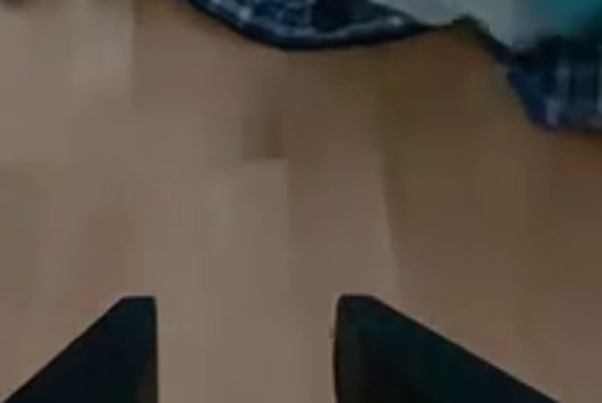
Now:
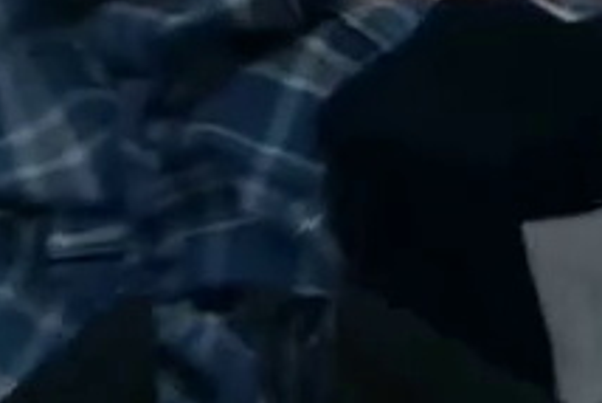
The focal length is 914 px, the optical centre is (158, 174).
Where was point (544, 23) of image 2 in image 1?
out of view
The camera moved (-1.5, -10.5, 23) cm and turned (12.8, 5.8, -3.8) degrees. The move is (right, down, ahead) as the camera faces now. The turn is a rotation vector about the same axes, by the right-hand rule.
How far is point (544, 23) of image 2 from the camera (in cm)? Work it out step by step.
In image 1: out of view, so can't triangulate
Estimated depth ≈ 26.5 cm
